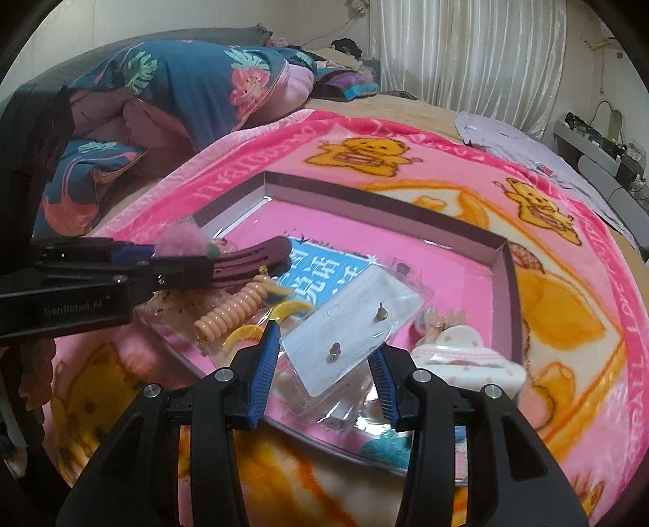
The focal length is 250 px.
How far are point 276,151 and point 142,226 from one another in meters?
0.282

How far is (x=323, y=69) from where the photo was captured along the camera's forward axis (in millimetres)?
1000

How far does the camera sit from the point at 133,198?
14.93 inches

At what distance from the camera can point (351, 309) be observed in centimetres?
11.5

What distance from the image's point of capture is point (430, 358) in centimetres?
11.2

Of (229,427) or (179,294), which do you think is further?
(179,294)

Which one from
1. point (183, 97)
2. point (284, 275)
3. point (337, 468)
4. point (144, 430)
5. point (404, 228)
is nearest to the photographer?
point (144, 430)

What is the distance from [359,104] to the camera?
3.068 feet

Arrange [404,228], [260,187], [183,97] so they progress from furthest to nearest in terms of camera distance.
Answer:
[183,97] → [260,187] → [404,228]

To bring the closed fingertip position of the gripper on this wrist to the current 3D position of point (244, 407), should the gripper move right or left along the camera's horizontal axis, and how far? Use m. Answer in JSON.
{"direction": "left", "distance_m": 0.025}

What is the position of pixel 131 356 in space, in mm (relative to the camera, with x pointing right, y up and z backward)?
(-156, -73, -150)

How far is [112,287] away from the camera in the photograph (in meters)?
0.067

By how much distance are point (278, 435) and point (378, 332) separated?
0.299ft

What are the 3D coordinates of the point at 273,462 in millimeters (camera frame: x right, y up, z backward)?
(-28, -114, -110)

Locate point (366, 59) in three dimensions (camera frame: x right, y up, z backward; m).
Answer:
(0.426, 1.983, -1.747)

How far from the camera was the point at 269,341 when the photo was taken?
0.330 feet

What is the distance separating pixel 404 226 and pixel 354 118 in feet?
1.416

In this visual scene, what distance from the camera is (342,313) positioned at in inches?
4.51

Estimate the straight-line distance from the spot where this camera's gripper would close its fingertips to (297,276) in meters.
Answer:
0.089

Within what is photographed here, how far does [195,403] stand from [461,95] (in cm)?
272.2

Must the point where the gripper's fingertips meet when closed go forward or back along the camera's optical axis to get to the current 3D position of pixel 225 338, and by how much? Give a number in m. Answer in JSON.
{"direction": "forward", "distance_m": 0.027}

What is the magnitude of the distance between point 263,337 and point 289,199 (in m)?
0.230

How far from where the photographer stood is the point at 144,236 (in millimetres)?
270

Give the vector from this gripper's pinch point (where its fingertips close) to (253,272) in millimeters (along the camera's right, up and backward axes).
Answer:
(-54, 32, -60)

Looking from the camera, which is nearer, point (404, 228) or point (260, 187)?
point (404, 228)

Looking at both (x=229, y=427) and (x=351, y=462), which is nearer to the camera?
(x=229, y=427)

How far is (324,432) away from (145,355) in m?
0.148
